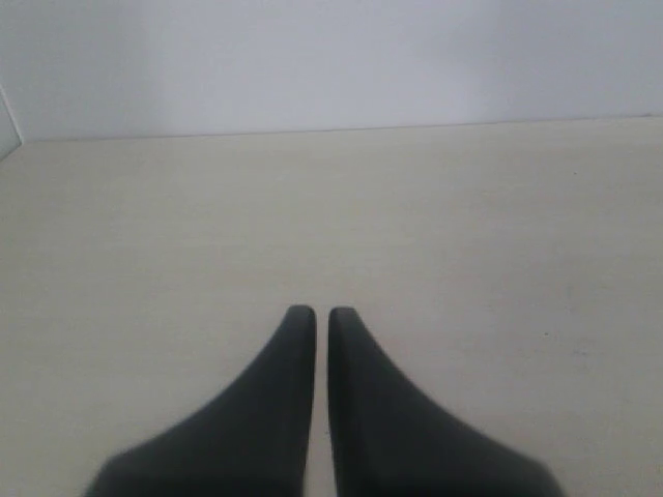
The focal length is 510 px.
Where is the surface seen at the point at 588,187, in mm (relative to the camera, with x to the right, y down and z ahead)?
(253, -37, 501)

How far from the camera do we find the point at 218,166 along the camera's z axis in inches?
23.28

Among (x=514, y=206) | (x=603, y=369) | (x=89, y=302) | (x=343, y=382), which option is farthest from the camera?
(x=514, y=206)

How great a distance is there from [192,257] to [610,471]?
1.103 feet

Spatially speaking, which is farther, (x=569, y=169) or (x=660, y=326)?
(x=569, y=169)

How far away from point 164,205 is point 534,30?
1.455 feet

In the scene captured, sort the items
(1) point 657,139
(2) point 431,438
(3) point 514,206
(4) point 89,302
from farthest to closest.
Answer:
(1) point 657,139 > (3) point 514,206 > (4) point 89,302 > (2) point 431,438

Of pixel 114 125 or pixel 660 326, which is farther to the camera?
pixel 114 125

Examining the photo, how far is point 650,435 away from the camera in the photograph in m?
0.283

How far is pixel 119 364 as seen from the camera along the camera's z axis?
1.150 feet

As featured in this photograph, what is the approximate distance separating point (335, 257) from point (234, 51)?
296 millimetres

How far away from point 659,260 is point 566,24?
0.971 ft

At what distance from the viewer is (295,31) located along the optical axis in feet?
1.877

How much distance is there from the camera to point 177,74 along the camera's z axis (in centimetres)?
60.3

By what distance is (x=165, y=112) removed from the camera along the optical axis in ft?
2.077

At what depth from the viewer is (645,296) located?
14.70 inches

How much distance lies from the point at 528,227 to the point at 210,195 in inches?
12.35

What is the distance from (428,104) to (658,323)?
14.20 inches

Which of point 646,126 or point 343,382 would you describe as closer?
point 343,382

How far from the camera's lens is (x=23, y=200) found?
0.552 metres

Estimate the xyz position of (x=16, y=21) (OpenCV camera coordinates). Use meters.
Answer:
(-0.347, -0.226, 0.570)

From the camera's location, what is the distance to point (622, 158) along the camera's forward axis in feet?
1.785

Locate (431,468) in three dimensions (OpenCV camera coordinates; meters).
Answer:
(0.011, 0.026, 0.055)
